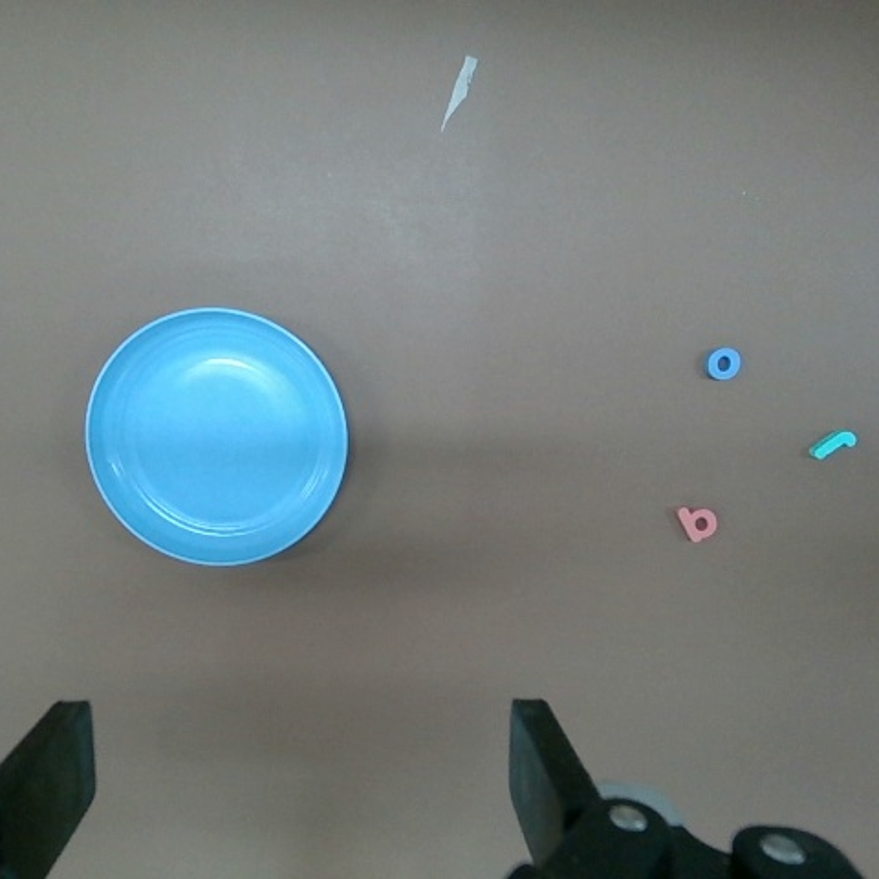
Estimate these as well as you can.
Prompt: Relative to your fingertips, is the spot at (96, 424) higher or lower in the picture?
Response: Higher.

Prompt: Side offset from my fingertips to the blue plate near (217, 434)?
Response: Left 9.2 cm.

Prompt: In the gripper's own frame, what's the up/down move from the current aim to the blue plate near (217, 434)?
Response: Up 3.8 cm.

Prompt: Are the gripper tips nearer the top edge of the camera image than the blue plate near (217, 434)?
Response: No.

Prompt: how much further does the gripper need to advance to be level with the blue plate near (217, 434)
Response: About 39.1 cm.

